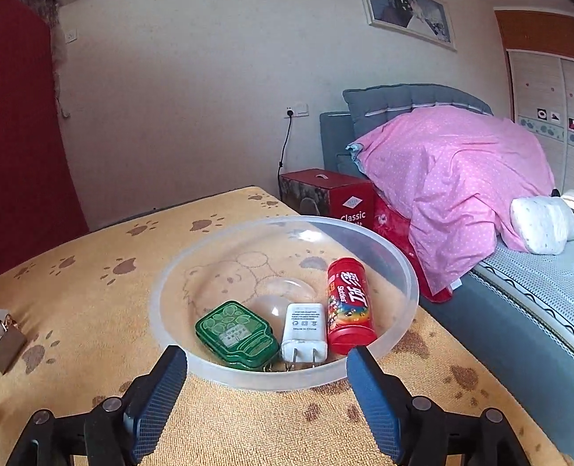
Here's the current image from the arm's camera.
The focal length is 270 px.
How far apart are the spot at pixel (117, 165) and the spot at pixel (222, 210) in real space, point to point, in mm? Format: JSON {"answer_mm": 1253}
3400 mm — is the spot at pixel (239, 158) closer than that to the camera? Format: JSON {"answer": true}
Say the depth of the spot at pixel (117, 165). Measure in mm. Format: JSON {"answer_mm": 1325}
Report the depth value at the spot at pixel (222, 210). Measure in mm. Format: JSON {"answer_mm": 480}
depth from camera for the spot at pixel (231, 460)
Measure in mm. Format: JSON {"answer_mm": 110}
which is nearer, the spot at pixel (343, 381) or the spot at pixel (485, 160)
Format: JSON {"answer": "spot at pixel (343, 381)"}
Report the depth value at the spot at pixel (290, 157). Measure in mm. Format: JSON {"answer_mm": 1678}
